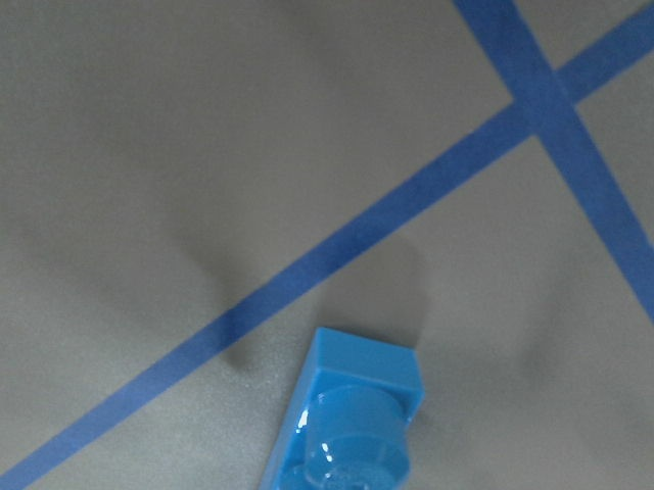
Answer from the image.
Query: What's the spatial distance between point (330, 196) and point (580, 77) in m?
Result: Looks like 0.067 metres.
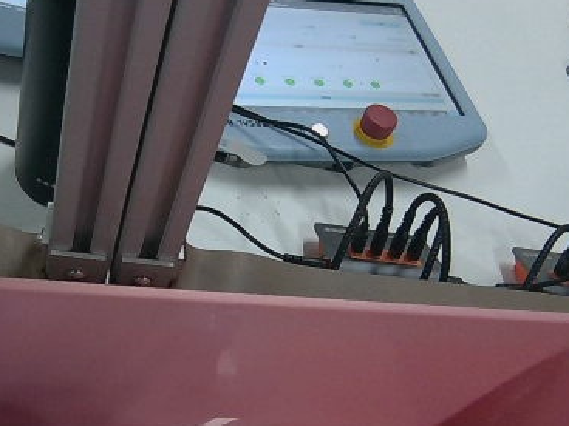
Query: What's the spatial distance between point (486, 372) and point (112, 34) in m?
Result: Looks like 0.211 metres.
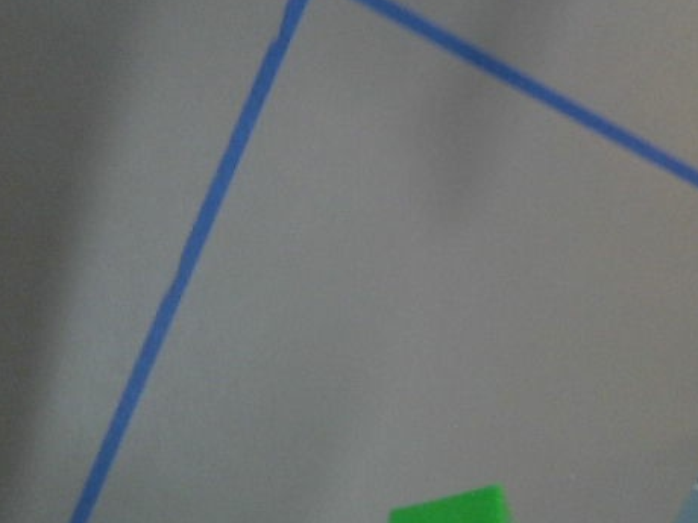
Query: What's the spatial distance between point (73, 228) and point (191, 438) in m?
Result: Looks like 0.147 metres.
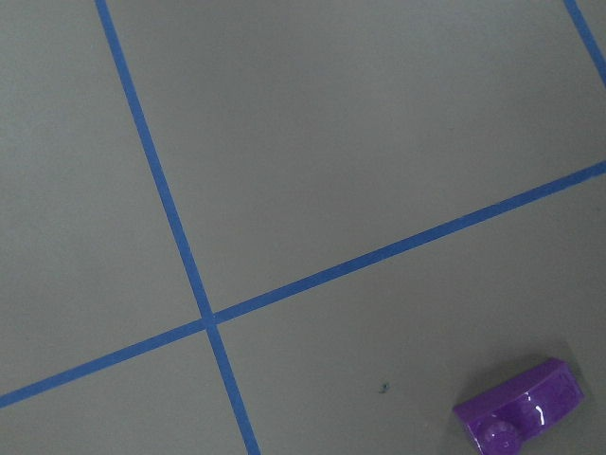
Query: What's the spatial distance between point (172, 134) and point (472, 122) in m?
Result: Looks like 0.268 metres.
